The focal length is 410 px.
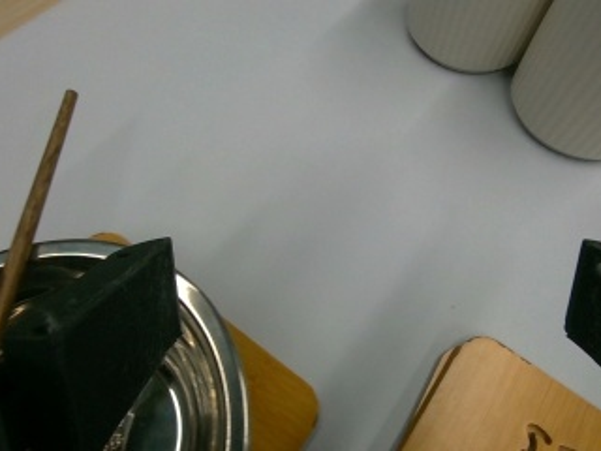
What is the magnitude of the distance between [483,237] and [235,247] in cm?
12.8

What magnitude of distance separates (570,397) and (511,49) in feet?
0.639

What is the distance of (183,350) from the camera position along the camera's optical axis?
155 millimetres

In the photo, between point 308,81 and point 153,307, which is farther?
point 308,81

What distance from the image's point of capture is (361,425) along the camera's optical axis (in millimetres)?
170

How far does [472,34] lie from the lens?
22.9 centimetres

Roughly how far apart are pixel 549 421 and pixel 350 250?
114 mm

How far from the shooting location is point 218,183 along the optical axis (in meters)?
0.227

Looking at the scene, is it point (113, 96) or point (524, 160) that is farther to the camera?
point (113, 96)

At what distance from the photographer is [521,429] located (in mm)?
159

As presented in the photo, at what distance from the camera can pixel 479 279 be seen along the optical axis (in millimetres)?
197

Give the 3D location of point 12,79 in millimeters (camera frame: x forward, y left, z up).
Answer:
(265, 176, 89)

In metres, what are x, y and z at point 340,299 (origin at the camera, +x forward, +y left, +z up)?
(0.195, -0.020, -0.036)

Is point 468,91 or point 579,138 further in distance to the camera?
point 468,91

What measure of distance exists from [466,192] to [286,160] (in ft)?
0.335

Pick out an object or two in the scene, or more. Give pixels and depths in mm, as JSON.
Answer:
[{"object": "thin wooden stick", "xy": [30, 205], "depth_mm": 158}, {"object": "wooden coaster", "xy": [280, 399], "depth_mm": 170}, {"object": "steel bowl", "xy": [211, 357], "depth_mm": 139}]

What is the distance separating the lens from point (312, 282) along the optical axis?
200mm

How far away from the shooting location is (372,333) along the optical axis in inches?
7.37
